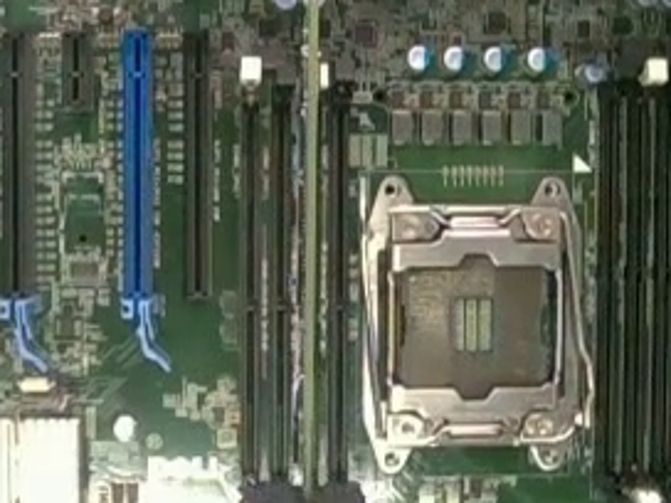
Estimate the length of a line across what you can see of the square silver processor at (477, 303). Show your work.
Actual size ≈ 8.4 cm
Endpoints: (477, 205), (477, 445)
Size in the image = 445 - 205 = 240 px
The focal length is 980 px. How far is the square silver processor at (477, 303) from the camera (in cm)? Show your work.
Distance = focal length · actual size / size in the image = 980 · 8.4 / 240 = 34.3 cm
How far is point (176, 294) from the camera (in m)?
0.340
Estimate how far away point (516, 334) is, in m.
0.341
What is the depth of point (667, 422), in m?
0.343
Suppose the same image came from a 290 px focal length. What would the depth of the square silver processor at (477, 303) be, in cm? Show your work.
Distance = focal length · actual size / size in the image = 290 · 8.4 / 240 = 10.2 cm
